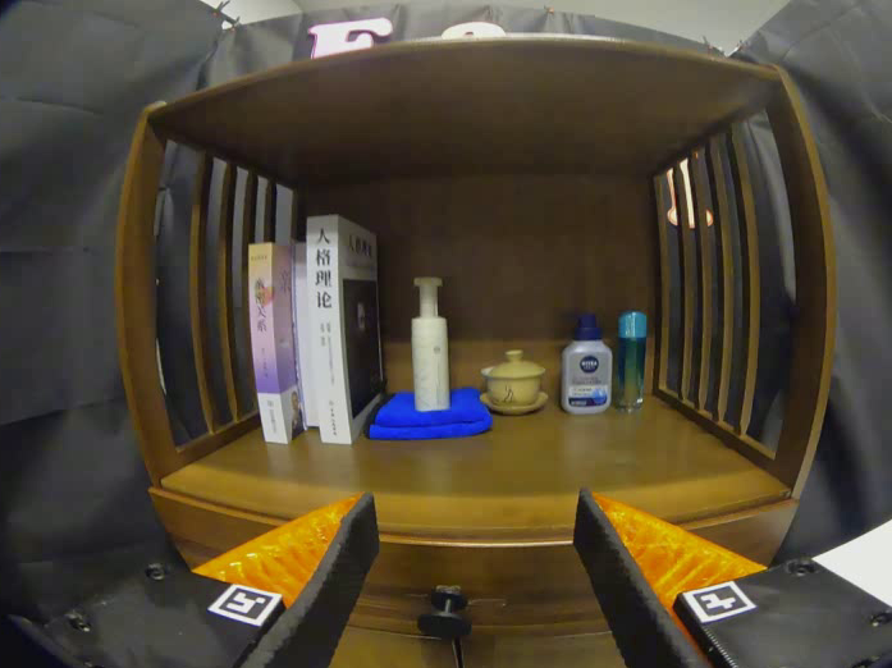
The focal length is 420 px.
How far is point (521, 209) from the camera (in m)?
0.568
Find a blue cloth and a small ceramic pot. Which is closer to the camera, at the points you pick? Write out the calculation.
Blue cloth: at (401, 421), depth ≈ 42.7 cm
Small ceramic pot: at (515, 376), depth ≈ 48.7 cm
Compare the depths: 42.7 < 48.7
Closer to the camera: blue cloth
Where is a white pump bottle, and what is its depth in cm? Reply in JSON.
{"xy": [429, 332], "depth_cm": 48.2}
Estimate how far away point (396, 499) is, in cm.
29.1
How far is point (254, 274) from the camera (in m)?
0.377
